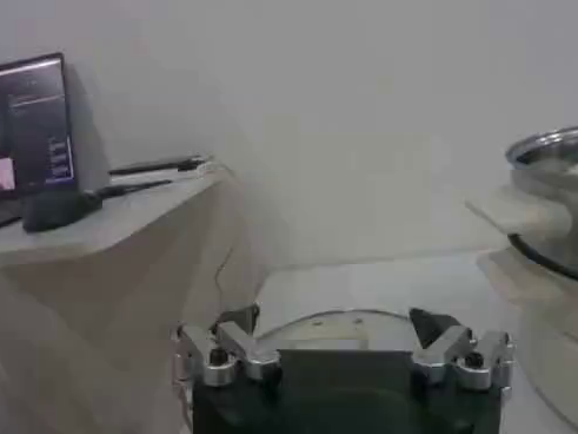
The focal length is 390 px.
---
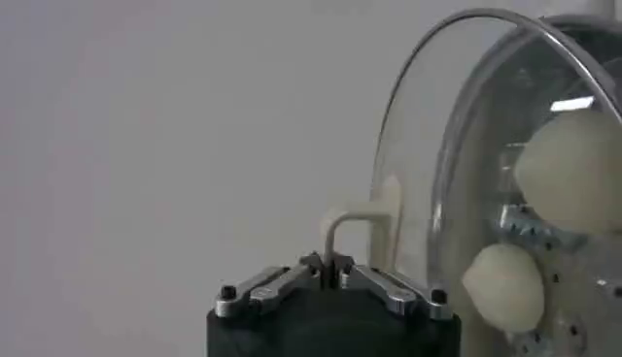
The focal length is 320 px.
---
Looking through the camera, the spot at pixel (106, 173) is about 57.8 centimeters away.
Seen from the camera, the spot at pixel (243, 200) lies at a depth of 55.8 centimeters.
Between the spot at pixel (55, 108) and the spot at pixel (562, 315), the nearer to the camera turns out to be the spot at pixel (562, 315).
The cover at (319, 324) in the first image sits 53.1 centimeters from the camera.
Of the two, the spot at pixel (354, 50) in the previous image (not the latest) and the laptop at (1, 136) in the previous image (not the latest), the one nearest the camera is the spot at pixel (354, 50) in the previous image (not the latest).
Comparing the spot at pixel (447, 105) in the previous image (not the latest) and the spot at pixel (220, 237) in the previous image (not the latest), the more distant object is the spot at pixel (220, 237) in the previous image (not the latest).
